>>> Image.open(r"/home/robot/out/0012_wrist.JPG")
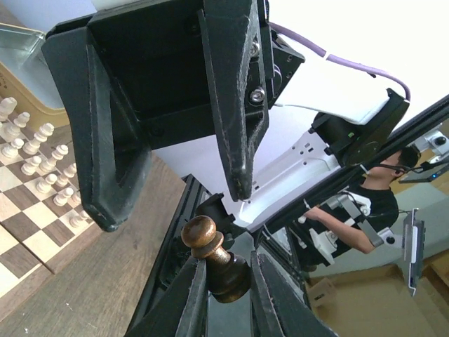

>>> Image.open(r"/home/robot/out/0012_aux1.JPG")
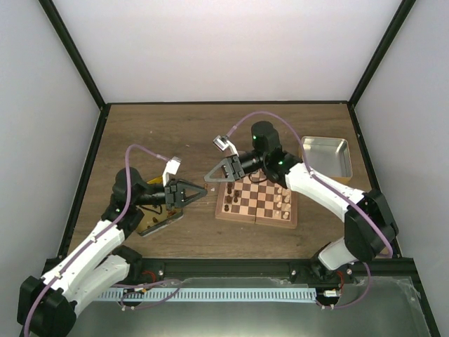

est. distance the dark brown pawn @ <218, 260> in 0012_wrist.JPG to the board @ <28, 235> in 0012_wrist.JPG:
31.9 centimeters.
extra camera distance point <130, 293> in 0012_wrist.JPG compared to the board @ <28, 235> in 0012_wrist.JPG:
8.7 centimeters.
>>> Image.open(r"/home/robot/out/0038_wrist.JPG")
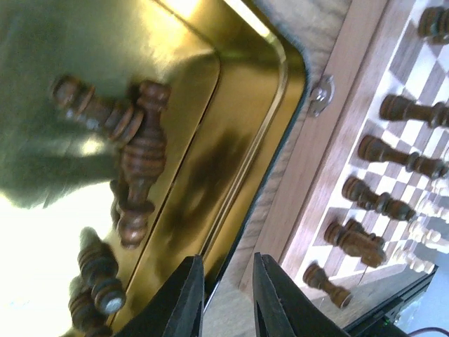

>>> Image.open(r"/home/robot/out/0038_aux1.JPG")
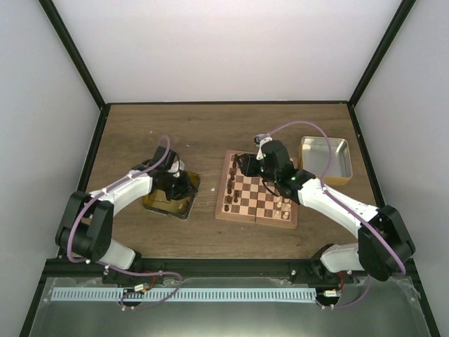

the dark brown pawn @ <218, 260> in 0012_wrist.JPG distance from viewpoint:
9.1 centimeters.
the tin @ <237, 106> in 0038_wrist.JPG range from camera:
11.4 centimeters.
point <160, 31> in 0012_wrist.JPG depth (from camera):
10.9 centimeters.
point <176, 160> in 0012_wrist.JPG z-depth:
80.4 centimeters.
